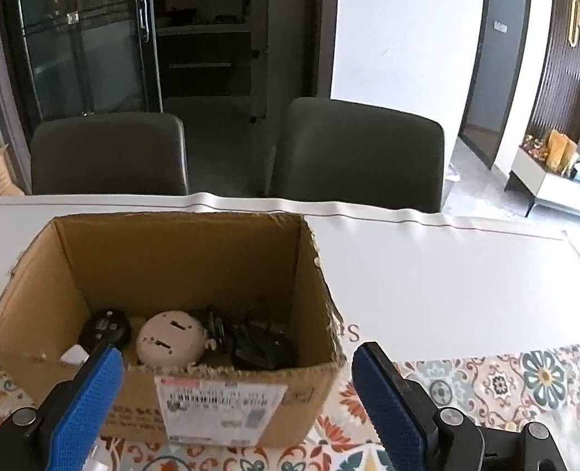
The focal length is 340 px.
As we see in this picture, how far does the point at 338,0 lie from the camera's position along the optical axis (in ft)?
3.328

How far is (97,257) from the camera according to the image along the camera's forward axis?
0.286 metres

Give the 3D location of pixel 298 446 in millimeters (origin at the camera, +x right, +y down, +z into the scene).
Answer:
(14, 193, 271)

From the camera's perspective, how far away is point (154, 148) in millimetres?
569

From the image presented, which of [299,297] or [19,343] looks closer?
[19,343]

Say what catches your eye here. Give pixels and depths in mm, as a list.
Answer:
- white shipping label [221,408]: 191 mm

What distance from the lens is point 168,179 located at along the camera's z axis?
0.583 metres

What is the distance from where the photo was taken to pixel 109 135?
56.1 cm

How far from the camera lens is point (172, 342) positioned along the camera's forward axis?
0.296 metres

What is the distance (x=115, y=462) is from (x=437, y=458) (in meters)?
0.296

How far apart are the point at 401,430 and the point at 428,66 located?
1428 mm

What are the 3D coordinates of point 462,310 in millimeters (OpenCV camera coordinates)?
(240, 98, 419)

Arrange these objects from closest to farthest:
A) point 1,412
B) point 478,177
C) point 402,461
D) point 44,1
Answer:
point 402,461, point 1,412, point 44,1, point 478,177

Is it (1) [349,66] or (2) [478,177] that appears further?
(2) [478,177]

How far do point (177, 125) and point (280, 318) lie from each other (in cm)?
39.9

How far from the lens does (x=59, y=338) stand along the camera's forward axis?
0.840ft

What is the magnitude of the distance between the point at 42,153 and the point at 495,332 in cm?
87.1

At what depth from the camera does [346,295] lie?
0.424 metres
